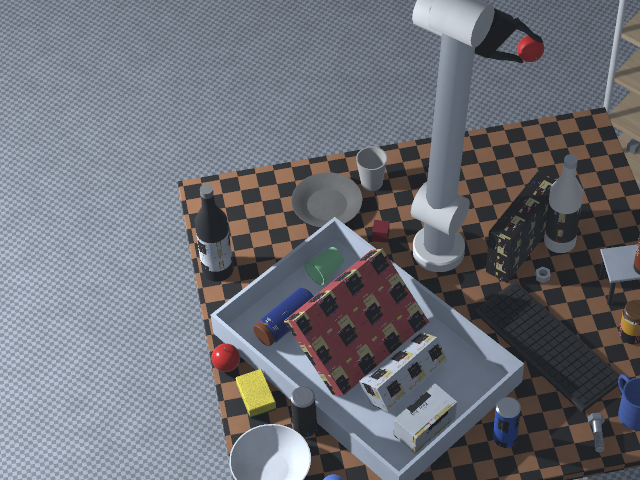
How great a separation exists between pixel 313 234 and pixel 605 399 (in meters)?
0.783

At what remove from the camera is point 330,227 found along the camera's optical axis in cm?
383.9

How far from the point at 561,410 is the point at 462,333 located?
0.949ft

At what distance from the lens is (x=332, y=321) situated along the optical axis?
11.716ft

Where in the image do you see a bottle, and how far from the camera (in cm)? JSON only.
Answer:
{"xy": [213, 238], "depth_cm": 369.8}

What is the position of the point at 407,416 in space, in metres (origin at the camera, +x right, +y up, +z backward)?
(0.190, -0.384, -3.493)

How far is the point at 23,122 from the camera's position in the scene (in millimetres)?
5289

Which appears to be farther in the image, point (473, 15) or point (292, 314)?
point (292, 314)

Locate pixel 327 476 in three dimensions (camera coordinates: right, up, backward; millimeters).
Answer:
(16, -507, -3443)

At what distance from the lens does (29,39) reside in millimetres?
5525

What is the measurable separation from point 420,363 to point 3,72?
2.413m

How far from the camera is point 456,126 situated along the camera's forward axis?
348.6 centimetres

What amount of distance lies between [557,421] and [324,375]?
1.729ft

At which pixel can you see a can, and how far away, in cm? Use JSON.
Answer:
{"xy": [506, 422], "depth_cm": 343.4}

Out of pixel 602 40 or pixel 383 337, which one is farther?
pixel 602 40

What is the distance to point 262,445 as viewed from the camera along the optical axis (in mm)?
3535

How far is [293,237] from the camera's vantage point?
12.806ft

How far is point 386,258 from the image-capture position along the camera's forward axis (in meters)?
3.644
